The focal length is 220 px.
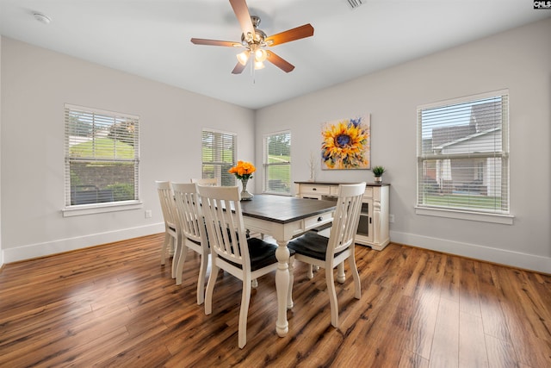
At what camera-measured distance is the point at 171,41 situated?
264cm

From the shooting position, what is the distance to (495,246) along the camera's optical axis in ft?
8.50

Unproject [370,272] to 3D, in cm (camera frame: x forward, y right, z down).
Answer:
(238, 103, 96)

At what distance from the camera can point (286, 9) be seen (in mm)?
2104

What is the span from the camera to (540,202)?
92.7 inches

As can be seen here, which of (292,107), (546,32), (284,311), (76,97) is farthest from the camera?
(292,107)

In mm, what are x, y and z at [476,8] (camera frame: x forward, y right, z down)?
(2111, 1923, -1680)

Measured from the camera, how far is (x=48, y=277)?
7.43 ft

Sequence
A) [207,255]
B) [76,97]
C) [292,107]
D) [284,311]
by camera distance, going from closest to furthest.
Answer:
[284,311], [207,255], [76,97], [292,107]

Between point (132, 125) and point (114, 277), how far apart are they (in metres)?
2.41

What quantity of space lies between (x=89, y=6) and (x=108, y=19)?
17cm

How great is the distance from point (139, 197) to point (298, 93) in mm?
3434

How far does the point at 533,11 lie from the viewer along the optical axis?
2176mm

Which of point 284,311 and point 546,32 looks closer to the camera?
point 284,311

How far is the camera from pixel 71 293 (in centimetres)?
198

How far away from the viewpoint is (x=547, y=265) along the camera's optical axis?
2.31m

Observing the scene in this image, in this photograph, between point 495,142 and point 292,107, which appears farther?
point 292,107

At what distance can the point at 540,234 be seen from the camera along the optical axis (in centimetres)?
236

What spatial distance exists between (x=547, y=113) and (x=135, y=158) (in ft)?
17.3

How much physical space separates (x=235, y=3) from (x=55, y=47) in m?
2.70

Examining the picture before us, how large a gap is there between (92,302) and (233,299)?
3.87ft

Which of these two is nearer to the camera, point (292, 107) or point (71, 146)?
point (71, 146)

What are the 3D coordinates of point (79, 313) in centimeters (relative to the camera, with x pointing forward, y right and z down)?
(171, -151, 100)
